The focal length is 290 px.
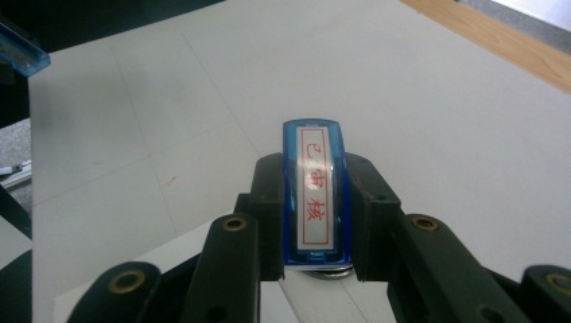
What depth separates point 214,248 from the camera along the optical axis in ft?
0.199

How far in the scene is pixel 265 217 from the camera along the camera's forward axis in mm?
73

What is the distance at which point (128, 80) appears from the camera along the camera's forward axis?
1.163 ft

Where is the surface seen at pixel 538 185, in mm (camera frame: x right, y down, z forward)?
(207, 20, 238)

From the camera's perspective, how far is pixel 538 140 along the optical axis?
0.264 metres

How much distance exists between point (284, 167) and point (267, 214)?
0.85 inches

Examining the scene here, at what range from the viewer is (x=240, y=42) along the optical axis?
15.21 inches

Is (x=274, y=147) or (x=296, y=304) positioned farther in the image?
(x=274, y=147)

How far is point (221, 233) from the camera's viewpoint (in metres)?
0.066

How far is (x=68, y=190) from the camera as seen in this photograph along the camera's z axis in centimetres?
26.7

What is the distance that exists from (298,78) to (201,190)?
16.9 cm

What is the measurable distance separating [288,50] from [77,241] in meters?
0.300

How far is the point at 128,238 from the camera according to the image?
235mm

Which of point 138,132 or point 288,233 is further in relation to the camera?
point 138,132

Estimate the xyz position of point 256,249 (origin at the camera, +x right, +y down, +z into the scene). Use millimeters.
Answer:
(-6, 19, 61)

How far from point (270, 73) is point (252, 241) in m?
0.306

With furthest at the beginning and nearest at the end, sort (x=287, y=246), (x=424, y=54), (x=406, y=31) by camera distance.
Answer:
(x=406, y=31)
(x=424, y=54)
(x=287, y=246)
